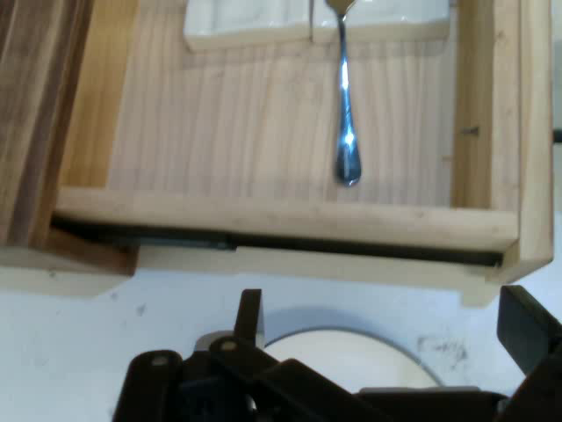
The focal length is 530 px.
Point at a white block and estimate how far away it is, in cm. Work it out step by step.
Location: (217, 24)
Endpoints: (185, 25), (309, 25)
Span in the image = 309 - 185 = 124 px
True span ~ 10.3 cm
Distance from the camera = focal length * true span / span in the image = 530 * 10.3 / 124 = 44.0 cm
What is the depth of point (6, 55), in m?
0.356
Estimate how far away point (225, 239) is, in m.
0.361
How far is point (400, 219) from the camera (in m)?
0.304
